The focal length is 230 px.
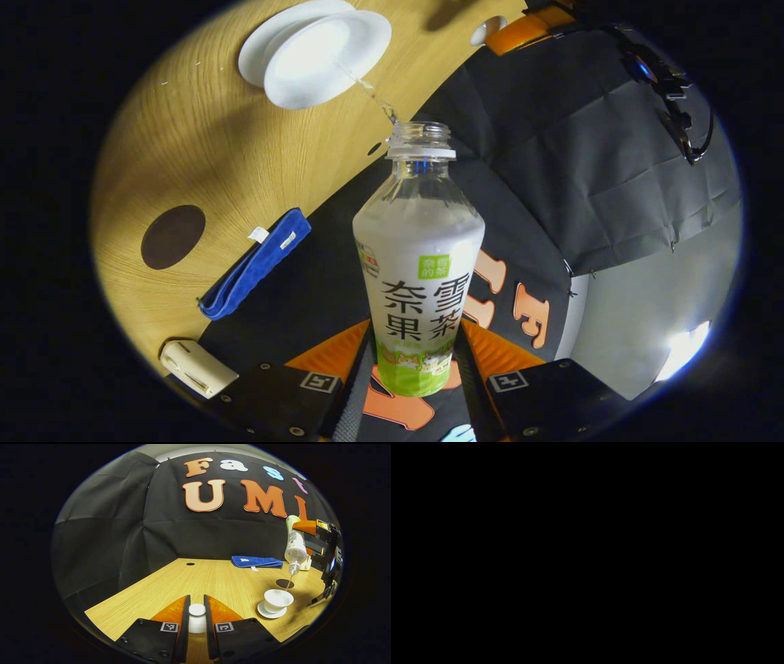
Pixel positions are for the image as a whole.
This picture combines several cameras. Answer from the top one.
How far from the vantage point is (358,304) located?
493 millimetres

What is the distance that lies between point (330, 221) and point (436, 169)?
1.673ft

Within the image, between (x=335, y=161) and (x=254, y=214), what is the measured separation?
20.3 cm

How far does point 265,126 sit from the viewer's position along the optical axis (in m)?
0.159

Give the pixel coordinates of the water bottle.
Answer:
[418, 259]

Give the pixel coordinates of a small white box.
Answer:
(195, 367)

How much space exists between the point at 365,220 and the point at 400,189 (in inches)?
0.76

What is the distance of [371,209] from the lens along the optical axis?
8.7cm

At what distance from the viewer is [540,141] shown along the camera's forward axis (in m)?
0.627

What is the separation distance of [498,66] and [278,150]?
784 mm

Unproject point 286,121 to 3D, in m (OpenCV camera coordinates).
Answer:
(-0.107, -0.112, 0.181)

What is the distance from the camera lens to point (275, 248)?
1.402 feet

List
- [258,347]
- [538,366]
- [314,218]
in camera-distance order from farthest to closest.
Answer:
1. [314,218]
2. [258,347]
3. [538,366]

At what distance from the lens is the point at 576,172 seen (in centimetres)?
61.7

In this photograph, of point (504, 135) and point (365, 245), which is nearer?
point (365, 245)

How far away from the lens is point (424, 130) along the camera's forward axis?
0.083 metres

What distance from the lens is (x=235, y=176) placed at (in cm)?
18.0

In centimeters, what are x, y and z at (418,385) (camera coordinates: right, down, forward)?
(1.4, 12.4, 10.9)

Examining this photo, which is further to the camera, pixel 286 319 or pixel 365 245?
pixel 286 319
